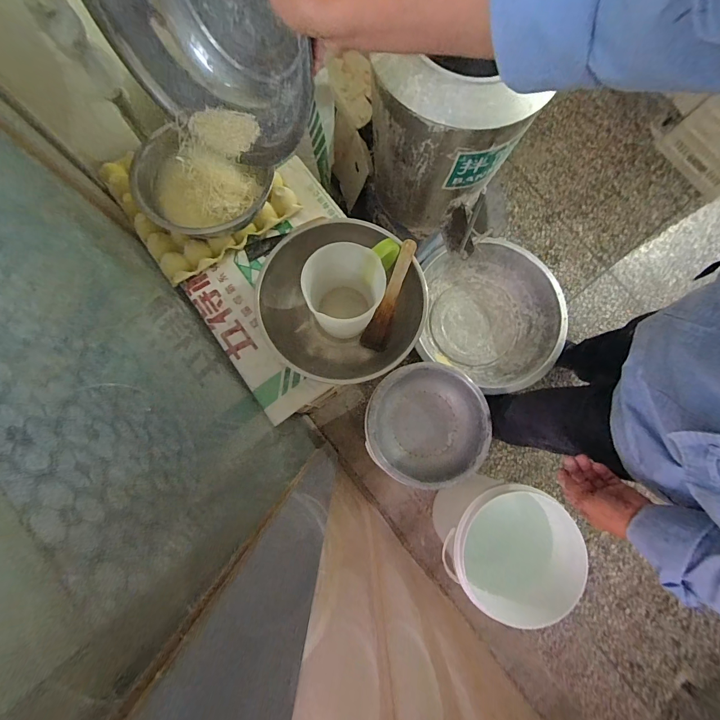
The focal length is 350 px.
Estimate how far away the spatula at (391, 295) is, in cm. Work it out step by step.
Edges: (415, 241), (369, 348)
Actual span ≈ 21.0 cm
Span in pixels = √((415 - 369)² + (348 - 241)²) = 116 px
Distance from the camera = focal length × actual span / span in pixels = 350 × 21.0 / 116 = 63.4 cm
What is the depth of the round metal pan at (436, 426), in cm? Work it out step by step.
Edges: (427, 362), (427, 489)
Actual span ≈ 32.5 cm
Span in pixels = 489 - 362 = 127 px
Distance from the camera = focal length × actual span / span in pixels = 350 × 32.5 / 127 = 89.6 cm
